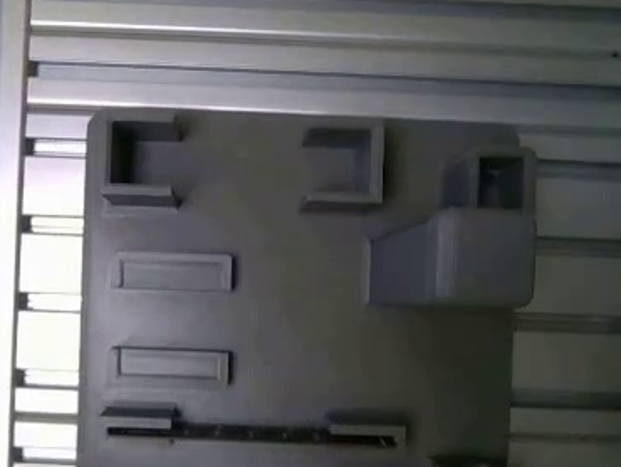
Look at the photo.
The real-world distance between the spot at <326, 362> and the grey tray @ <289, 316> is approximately 1.2in.
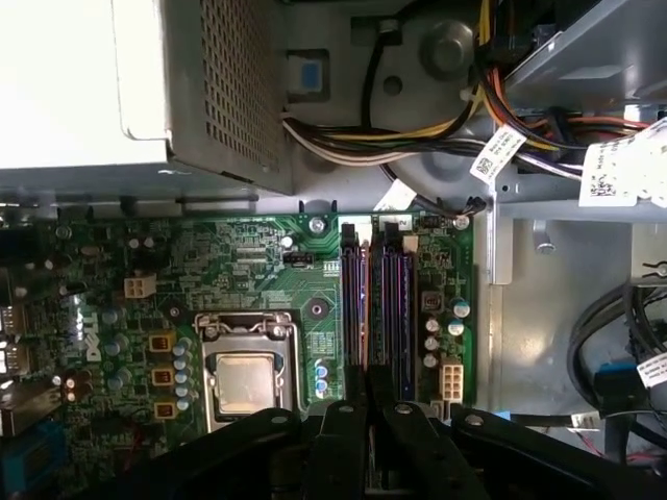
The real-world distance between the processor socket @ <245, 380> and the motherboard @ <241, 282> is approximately 2.0in.
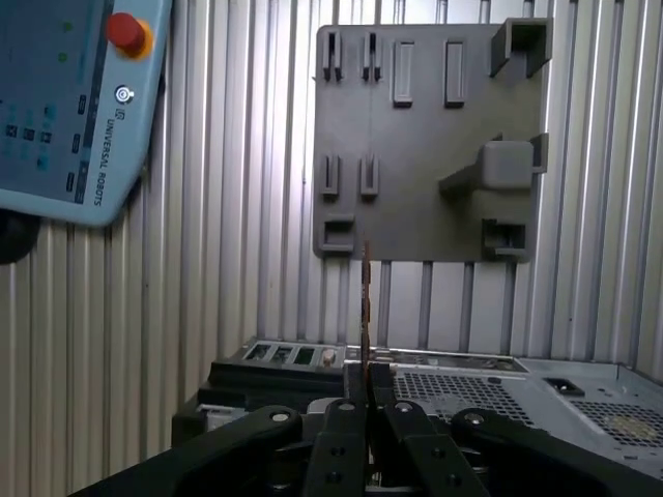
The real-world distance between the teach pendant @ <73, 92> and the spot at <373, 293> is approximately 13.2in.
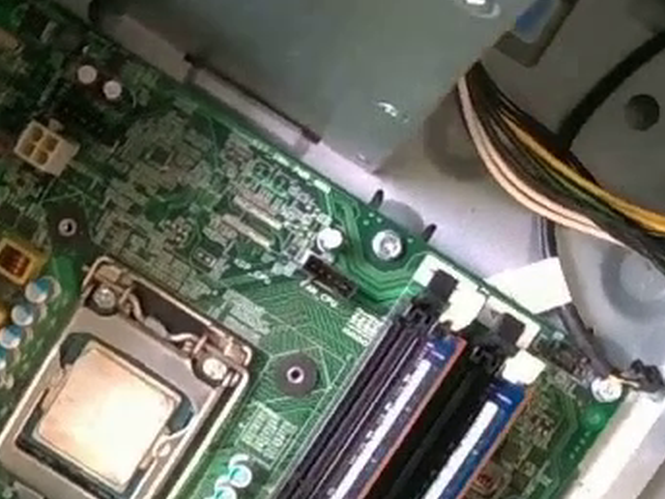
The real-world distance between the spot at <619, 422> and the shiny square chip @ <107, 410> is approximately 5.7in.
